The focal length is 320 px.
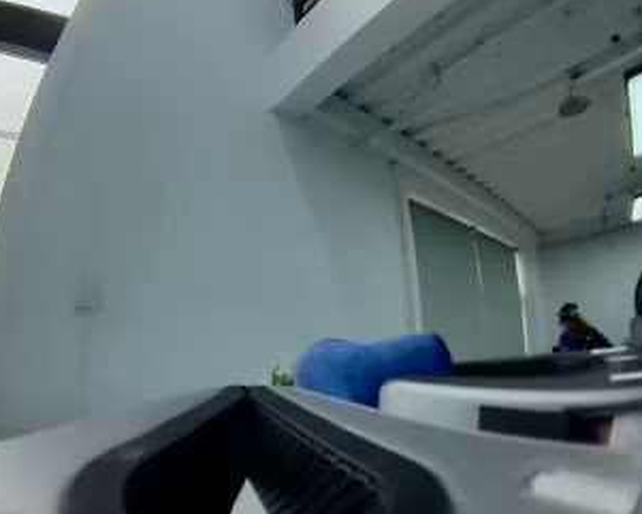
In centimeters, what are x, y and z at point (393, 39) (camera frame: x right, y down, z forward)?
(36.2, -94.3, 127.2)

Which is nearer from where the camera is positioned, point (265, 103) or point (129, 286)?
point (129, 286)

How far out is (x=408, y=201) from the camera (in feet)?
7.969

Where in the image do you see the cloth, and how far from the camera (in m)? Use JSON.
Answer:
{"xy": [372, 363], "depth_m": 0.177}

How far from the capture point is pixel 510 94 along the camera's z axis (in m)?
1.913

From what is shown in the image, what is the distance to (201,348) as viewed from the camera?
1.161m

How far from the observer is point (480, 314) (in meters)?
3.253

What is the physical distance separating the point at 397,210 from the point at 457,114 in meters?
0.787

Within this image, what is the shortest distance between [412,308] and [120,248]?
174.0cm

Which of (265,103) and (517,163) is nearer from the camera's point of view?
(265,103)

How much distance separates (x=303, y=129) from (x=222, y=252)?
0.915 metres

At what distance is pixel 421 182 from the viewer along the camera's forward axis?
2547 millimetres

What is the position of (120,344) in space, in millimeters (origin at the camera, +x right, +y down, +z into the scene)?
(-672, 320, 959)

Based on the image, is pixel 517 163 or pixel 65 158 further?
pixel 517 163

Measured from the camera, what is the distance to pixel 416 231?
2.644 meters

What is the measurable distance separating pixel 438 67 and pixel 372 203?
0.905 metres

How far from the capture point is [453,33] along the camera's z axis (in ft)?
4.806

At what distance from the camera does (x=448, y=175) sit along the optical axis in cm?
270.7
